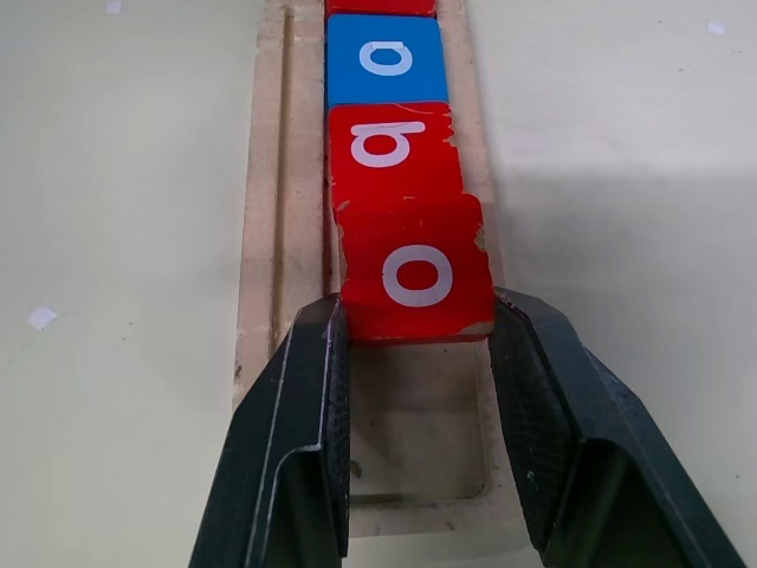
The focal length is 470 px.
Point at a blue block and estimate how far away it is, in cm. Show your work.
Pixel: (382, 58)
Edge pixels: (327, 61), (442, 55)
Size in the image = √((442 − 327)² + (61 − 55)²) = 115 px
Actual size ≈ 3.1 cm
Distance = focal length × actual size ÷ size in the image = 470 × 3.1 ÷ 115 = 12.7 cm
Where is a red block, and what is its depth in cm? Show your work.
Pixel: (390, 150)
Edge pixels: (329, 159), (452, 143)
Size in the image = √((452 − 329)² + (159 − 143)²) = 124 px
Actual size ≈ 2.9 cm
Distance = focal length × actual size ÷ size in the image = 470 × 2.9 ÷ 124 = 11.0 cm
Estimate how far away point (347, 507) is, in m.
0.07
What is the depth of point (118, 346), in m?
0.10
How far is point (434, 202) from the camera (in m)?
0.10
